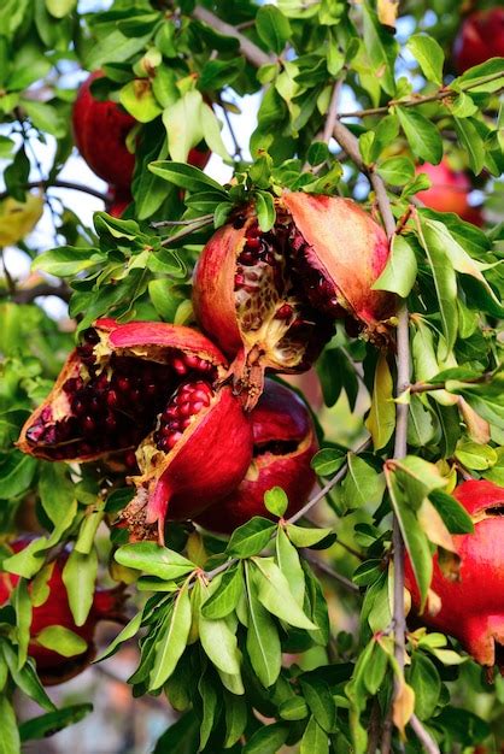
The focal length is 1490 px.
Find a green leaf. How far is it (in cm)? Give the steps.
Location: (262, 638)
Edge pixels: (247, 564), (271, 684)
Size in the image = √((271 − 247)² + (684 − 564)²) = 122 px
Physical size ≈ 5.7 cm
Distance from the camera = focal length × physical size ÷ size in the image = 1490 × 5.7 ÷ 122 = 69.6 cm
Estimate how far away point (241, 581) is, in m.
0.696
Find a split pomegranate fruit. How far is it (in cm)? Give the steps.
Location: (148, 418)
Edge pixels: (64, 365), (240, 478)
Size in the image = √((240 − 64)² + (478 − 365)²) = 209 px
Physical size ≈ 10.6 cm
Distance from the camera = focal length × physical size ÷ size in the image = 1490 × 10.6 ÷ 209 = 75.6 cm
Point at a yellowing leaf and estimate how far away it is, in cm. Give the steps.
Location: (381, 406)
Edge pixels: (379, 449), (384, 355)
Size in the image = √((384 − 379)² + (449 − 355)²) = 94 px
Physical size ≈ 4.6 cm
Distance from the camera = focal length × physical size ÷ size in the image = 1490 × 4.6 ÷ 94 = 72.9 cm
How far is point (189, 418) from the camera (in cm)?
73.2
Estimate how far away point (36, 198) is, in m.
1.101
